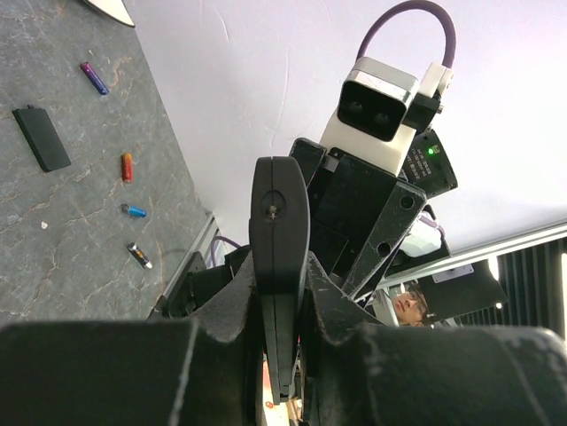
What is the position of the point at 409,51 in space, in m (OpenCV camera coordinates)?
(0.258, -0.345, 0.736)

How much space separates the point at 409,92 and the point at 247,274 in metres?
0.153

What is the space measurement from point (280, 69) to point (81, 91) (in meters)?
0.429

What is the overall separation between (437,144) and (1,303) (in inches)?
13.51

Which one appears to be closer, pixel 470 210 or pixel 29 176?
pixel 29 176

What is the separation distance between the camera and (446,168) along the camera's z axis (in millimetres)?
285

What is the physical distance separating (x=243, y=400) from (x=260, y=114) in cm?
73.8

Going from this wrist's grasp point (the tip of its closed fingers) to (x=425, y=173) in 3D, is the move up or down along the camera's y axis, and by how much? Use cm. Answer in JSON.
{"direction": "up", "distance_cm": 5.3}

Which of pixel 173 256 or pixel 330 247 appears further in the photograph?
pixel 173 256

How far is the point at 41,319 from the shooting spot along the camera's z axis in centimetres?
26.2

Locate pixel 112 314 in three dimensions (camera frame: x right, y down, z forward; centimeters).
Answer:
(-17.8, 10.2, 34.8)

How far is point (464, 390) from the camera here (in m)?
0.030

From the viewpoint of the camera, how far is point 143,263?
433 mm

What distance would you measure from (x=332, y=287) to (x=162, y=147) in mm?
600

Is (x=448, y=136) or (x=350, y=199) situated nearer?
(x=350, y=199)

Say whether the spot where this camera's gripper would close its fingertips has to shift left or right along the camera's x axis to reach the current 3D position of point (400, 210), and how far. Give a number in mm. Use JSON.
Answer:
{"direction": "right", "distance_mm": 71}

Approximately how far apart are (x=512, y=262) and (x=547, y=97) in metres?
1.009

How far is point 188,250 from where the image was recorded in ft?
1.999

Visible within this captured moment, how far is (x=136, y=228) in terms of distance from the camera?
44.9cm

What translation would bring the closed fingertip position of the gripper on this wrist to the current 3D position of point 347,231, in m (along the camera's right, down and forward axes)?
(0.041, -0.008, 0.083)

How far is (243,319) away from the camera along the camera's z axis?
0.261 feet

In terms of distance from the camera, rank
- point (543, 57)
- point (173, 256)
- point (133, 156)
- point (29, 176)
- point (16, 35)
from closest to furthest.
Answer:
point (29, 176) < point (16, 35) < point (133, 156) < point (173, 256) < point (543, 57)

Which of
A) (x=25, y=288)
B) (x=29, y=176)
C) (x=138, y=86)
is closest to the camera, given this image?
(x=25, y=288)

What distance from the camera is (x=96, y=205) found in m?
0.374

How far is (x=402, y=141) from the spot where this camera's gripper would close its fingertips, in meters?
0.130

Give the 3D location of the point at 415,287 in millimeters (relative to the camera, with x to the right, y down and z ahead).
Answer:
(387, 226, 1057)

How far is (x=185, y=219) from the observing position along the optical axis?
25.19 inches
